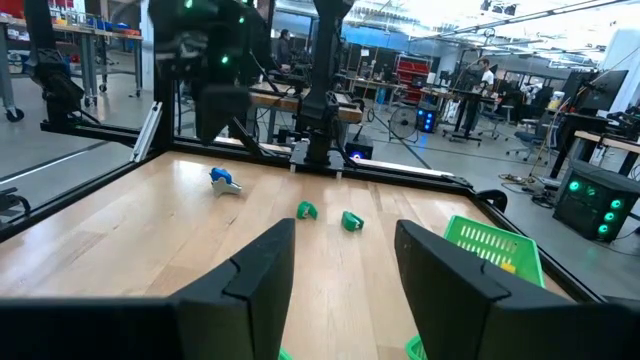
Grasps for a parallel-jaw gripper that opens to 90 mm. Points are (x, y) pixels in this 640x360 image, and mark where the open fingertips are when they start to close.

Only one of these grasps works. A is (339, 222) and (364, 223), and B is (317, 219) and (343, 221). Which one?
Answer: A

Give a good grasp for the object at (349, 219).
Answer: [[342, 231], [365, 220]]

